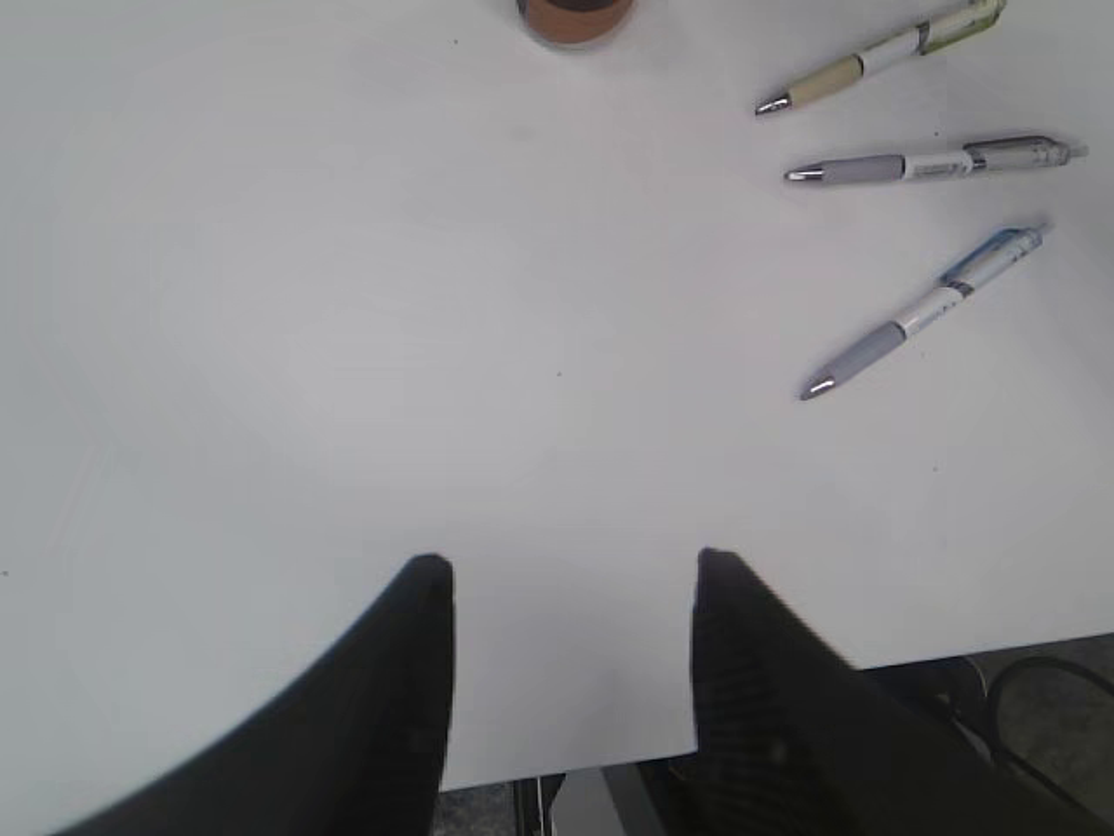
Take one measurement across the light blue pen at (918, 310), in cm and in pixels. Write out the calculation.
Real size: about 14.0 cm
Edge pixels: (801, 395), (1036, 227)
Size in pixels = sqrt((1036 - 801)^2 + (395 - 227)^2) = 289 px
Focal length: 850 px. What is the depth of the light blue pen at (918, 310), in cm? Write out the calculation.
Depth = focal length * real size / size in pixels = 850 * 14.0 / 289 = 41.2 cm
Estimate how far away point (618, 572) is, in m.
0.383
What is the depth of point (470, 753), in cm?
37.1
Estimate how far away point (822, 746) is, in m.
0.074
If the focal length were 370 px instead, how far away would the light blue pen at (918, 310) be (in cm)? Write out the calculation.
Depth = focal length * real size / size in pixels = 370 * 14.0 / 289 = 17.9 cm
